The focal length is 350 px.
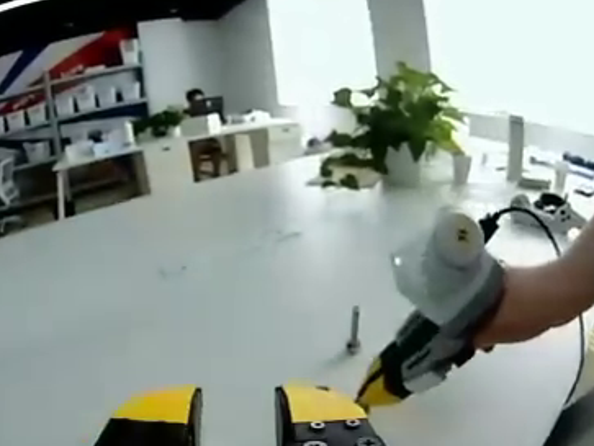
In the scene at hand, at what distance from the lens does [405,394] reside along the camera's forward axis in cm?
26.7

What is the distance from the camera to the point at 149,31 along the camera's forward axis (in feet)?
15.57

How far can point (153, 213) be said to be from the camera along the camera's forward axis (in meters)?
0.91

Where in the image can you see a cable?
(537, 219)

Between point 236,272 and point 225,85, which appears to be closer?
point 236,272

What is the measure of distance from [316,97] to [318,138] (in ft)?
1.63

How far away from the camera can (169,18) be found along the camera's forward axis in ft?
15.88

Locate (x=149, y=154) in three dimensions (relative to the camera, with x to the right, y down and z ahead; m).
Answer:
(-1.287, -0.624, 2.831)

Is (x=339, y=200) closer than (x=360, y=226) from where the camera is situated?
No

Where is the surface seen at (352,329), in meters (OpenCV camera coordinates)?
(0.064, 0.116, 0.368)

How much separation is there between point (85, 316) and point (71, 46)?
18.877ft

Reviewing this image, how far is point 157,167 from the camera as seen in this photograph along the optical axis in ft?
9.52

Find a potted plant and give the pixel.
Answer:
[400,121]

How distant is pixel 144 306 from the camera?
1.576 feet

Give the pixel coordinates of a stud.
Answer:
(354,325)

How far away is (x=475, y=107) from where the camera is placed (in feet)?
7.44

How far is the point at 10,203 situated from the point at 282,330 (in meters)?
4.46

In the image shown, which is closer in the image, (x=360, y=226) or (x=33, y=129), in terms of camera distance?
(x=360, y=226)

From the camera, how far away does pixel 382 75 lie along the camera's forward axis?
2.92 meters

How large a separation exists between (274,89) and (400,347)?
4.78 metres
